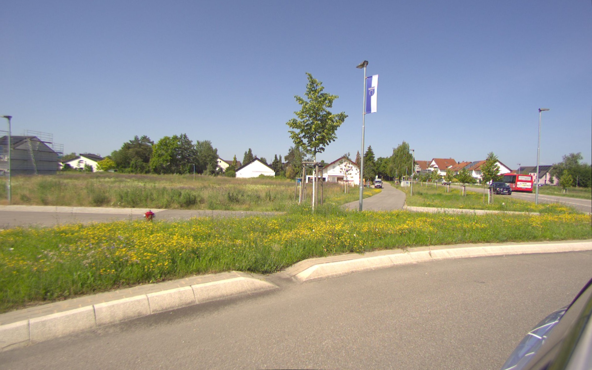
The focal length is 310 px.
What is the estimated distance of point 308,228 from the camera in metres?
7.39

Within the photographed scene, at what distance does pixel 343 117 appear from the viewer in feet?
33.8

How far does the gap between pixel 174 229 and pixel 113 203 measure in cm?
1483

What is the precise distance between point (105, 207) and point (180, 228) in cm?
1454

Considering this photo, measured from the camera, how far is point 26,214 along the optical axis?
14.3 metres

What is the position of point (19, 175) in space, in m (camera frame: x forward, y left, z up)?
(56.58, 50.42, 1.13)

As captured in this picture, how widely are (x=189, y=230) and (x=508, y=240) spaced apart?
722cm

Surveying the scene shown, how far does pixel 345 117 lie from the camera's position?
1031cm

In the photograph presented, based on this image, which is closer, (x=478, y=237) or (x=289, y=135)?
(x=478, y=237)

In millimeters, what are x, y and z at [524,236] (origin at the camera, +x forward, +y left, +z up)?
(7453, -5665, -1301)

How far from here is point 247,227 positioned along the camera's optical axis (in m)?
7.01

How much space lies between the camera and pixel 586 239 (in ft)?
25.4

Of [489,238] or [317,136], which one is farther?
[317,136]

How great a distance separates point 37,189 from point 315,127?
2205 centimetres

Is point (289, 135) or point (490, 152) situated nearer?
point (289, 135)

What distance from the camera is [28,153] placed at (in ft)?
214

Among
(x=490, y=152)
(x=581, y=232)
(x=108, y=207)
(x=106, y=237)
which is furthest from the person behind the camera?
(x=490, y=152)

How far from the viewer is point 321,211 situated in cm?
937

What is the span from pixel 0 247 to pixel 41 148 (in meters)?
82.1

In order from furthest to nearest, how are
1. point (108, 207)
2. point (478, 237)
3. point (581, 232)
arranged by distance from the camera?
1. point (108, 207)
2. point (581, 232)
3. point (478, 237)

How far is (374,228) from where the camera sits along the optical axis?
6617 mm

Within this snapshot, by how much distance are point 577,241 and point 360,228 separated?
17.3 ft

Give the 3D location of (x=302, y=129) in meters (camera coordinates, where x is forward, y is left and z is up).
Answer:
(9.71, -0.31, 1.57)
